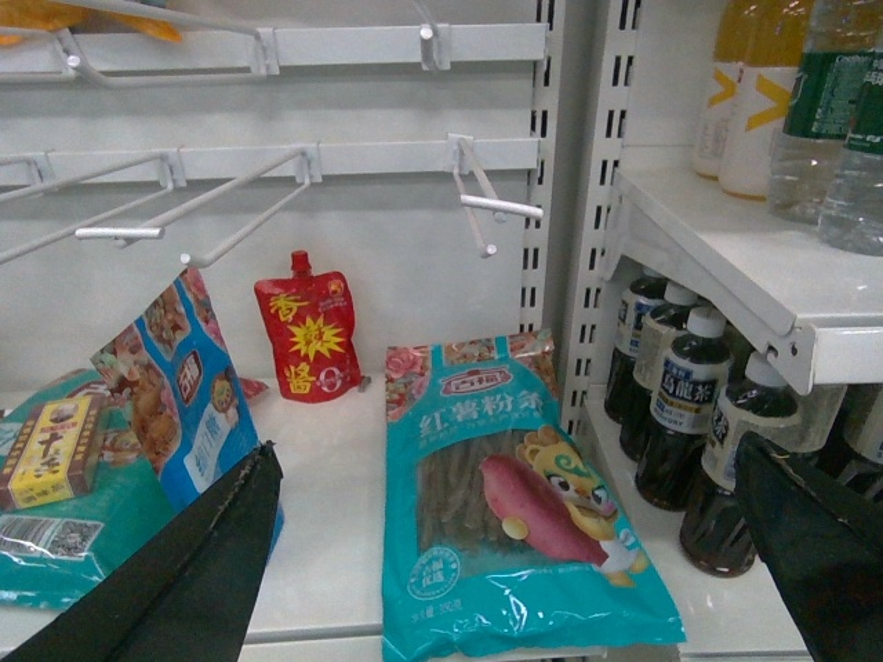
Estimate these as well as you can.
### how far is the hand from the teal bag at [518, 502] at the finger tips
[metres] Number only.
0.358

